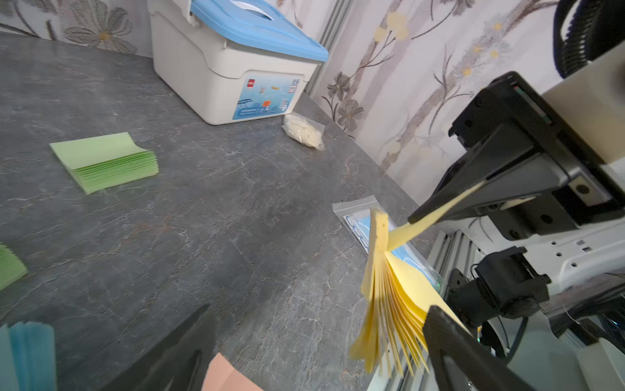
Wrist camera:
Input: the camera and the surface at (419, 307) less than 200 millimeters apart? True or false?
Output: True.
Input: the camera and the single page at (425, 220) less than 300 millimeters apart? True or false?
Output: True.
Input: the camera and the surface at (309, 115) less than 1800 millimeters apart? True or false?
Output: True.
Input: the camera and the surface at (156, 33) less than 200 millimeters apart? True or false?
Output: False.
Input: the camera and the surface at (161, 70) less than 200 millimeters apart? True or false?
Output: False.
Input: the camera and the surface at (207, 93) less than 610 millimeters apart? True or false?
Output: True.
